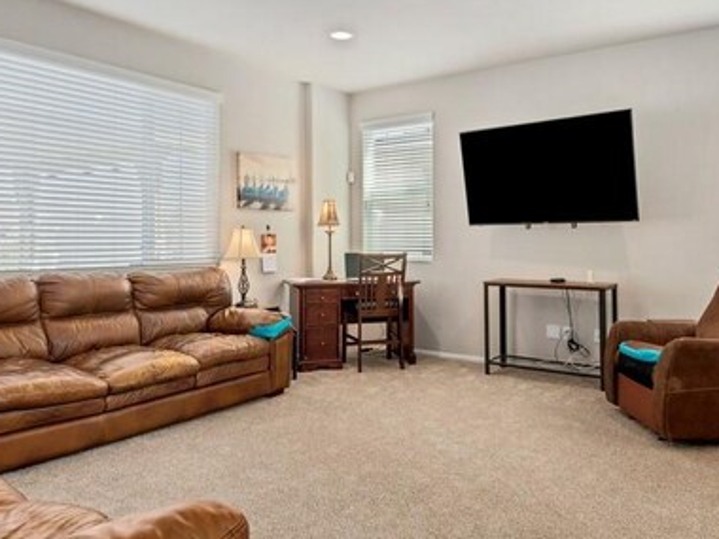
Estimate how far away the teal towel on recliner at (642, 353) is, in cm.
368.2
